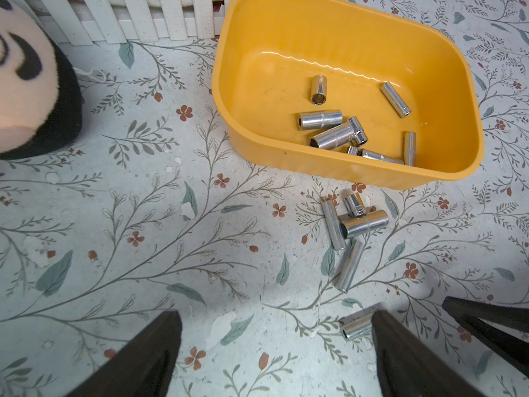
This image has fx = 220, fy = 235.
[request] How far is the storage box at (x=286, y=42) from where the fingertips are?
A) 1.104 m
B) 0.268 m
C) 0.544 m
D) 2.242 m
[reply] B)
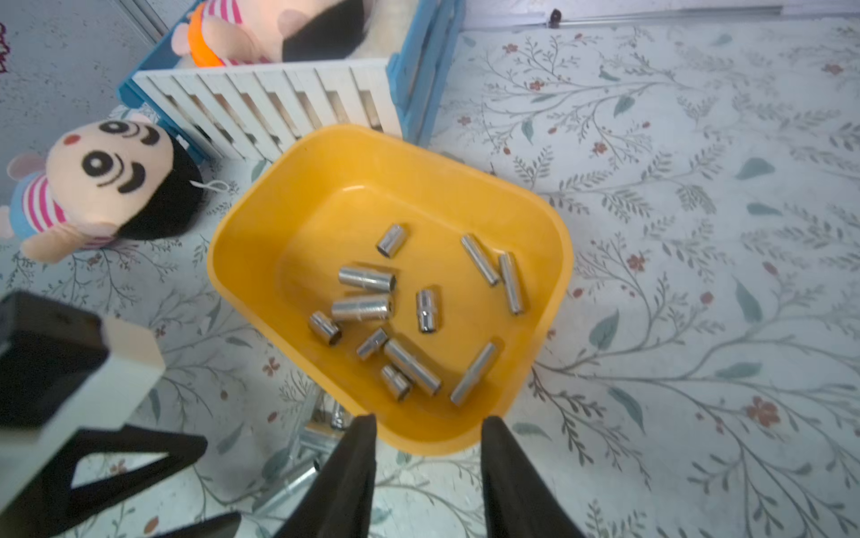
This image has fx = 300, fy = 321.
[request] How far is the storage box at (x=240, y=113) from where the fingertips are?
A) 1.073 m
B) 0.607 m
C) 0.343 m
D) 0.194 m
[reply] C)
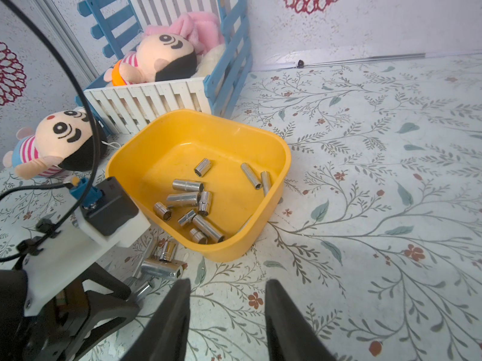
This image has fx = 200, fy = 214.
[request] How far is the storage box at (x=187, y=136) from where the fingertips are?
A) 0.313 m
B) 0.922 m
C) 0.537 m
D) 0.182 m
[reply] A)
